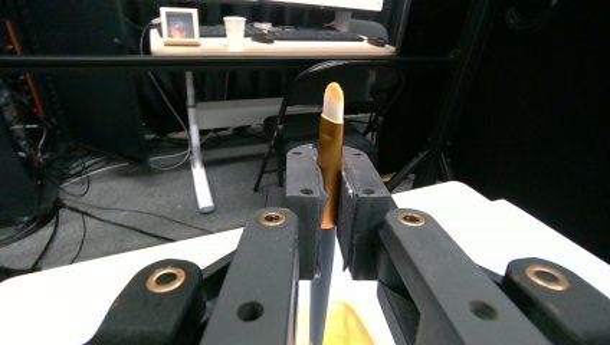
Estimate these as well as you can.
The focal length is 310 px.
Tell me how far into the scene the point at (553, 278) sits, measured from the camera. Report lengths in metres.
0.059
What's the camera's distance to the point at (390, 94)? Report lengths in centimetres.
114.1
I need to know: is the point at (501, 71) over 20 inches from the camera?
Yes
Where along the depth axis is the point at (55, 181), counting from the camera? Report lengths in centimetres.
144.1
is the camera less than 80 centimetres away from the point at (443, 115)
No
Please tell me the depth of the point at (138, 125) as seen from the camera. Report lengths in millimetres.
1543
